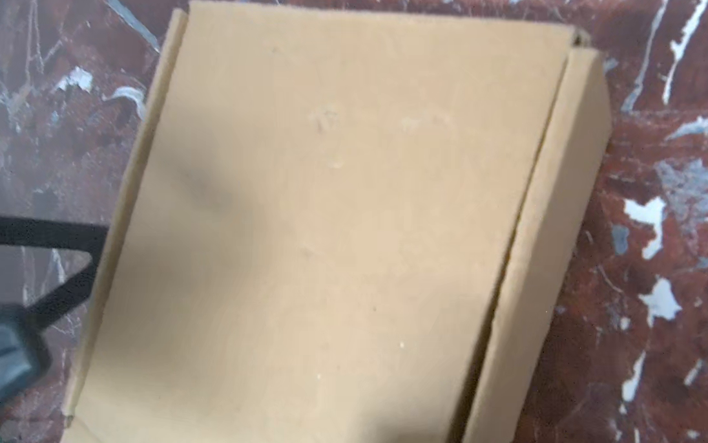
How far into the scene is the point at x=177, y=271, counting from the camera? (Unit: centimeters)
about 15.7cm
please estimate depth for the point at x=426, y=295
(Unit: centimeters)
about 10.2cm
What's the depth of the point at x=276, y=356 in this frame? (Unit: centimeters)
about 12.6cm
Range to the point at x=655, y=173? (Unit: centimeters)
about 11.8cm
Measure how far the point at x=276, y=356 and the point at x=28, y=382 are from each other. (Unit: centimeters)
about 5.2cm
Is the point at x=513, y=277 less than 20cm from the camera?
yes
